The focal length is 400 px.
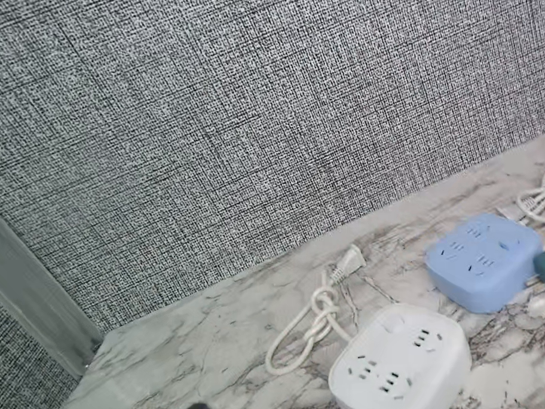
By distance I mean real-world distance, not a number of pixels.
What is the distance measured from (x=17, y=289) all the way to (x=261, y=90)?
405 millimetres

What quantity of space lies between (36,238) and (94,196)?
96mm

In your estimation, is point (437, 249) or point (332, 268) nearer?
point (437, 249)

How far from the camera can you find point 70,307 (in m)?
0.705

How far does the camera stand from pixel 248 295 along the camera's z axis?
0.567 m

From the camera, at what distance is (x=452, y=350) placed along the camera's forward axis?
11.15 inches

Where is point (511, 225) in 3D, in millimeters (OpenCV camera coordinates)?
(238, 21, 356)

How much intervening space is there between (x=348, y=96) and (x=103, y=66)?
11.99 inches

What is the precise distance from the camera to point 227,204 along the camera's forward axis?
0.649 meters

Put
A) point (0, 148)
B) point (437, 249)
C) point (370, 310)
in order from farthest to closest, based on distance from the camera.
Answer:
point (0, 148)
point (370, 310)
point (437, 249)

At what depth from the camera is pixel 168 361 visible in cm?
53.6

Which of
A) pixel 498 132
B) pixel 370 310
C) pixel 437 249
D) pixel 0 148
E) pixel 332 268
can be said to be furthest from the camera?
pixel 0 148

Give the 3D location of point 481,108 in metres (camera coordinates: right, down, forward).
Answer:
(0.322, -0.142, 0.562)

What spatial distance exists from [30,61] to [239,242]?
320 mm

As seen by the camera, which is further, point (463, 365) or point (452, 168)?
point (452, 168)

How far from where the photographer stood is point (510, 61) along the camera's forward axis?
53.6 centimetres

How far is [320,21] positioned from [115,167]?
1.090ft

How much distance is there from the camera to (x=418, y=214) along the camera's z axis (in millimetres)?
518

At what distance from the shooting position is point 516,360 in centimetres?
27.5

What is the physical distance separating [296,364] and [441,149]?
0.377 meters

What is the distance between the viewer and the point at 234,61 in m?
0.574

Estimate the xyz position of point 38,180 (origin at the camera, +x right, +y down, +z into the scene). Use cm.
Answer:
(-28.3, -3.0, 64.8)
